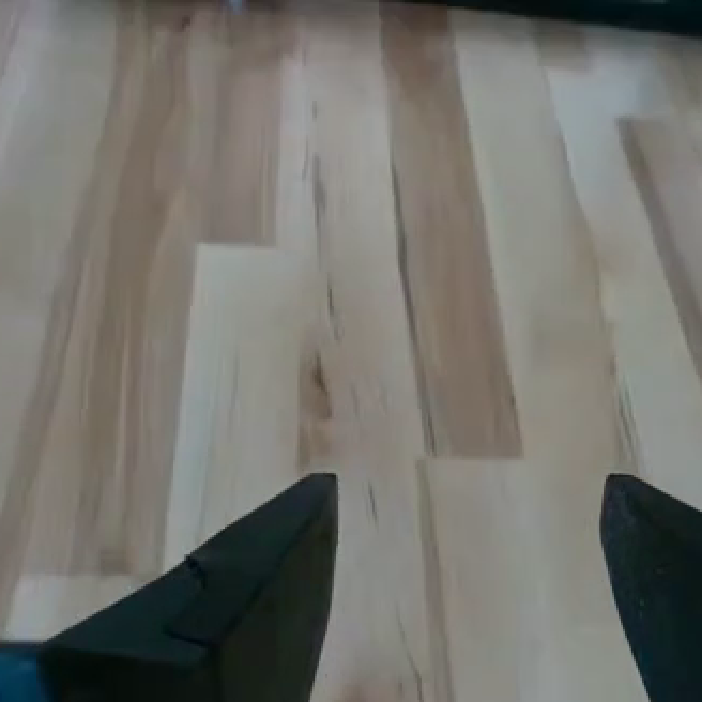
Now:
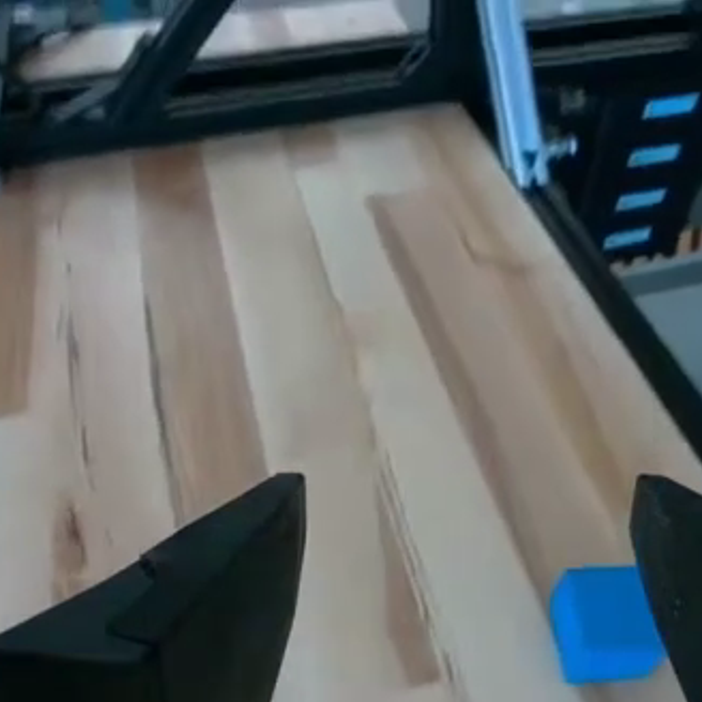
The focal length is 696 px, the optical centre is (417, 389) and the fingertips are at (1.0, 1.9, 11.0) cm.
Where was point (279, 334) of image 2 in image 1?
[525, 235]
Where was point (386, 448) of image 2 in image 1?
[624, 381]
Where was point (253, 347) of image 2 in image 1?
[499, 241]
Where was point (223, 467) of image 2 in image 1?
[466, 355]
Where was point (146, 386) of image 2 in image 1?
[392, 251]
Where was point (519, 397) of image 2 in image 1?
out of view
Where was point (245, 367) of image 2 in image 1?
[489, 259]
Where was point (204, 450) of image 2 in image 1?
[448, 332]
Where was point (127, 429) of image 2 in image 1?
[372, 289]
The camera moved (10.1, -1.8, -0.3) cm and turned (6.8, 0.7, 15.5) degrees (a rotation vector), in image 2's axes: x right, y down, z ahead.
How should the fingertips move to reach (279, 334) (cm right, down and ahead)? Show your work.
Same point in image 1: (525, 235)
Lens distortion: small
Without the rotation = (525, 235) rotated by (-6.8, -0.7, -15.5) degrees = (481, 298)
Shift in x = 481 − 279 = 202 px
Pixels from centre = 481 − 417 = 64 px
Depth = (focal length × move right − pixels from centre × move ahead) / shift = (696 × 10.1 − 64 × (-0.3)) / 202 = (7029.6 − (-19.2)) / 202 = 7048.8 / 202 = 34.9 cm
Right of the camera = (x − centre x) × depth / focal length = (279 − 417) × 34.9 / 696 = -6.9 cm
Down from the camera = (y − centre y) × depth / focal length = (334 − 389) × 34.9 / 696 = -2.8 cm
Offset = (right, down, depth) − fingertips = (-6.9, -2.8, 34.9) − (1.0, 1.9, 11.0) = (-7.9, -4.7, 23.9) cm
Would closing now pinch that exact spot? no
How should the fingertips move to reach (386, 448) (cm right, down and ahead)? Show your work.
Same point in image 1: (624, 381)
Lens distortion: small
Without the rotation = (624, 381) rotated by (-6.8, -0.7, -15.5) degrees = (617, 409)
Shift in x = 617 − 386 = 231 px
Pixels from centre = 617 − 417 = 200 px
Depth = (focal length × move right − pixels from centre × move ahead) / shift = (696 × 10.1 − 200 × (-0.3)) / 231 = (7029.6 − (-60)) / 231 = 7089.6 / 231 = 30.7 cm
Right of the camera = (x − centre x) × depth / focal length = (386 − 417) × 30.7 / 696 = -1.4 cm
Down from the camera = (y − centre y) × depth / focal length = (448 − 389) × 30.7 / 696 = 2.6 cm
Offset = (right, down, depth) − fingertips = (-1.4, 2.6, 30.7) − (1.0, 1.9, 11.0) = (-2.4, 0.7, 19.7) cm
Would closing now pinch that exact spot? no
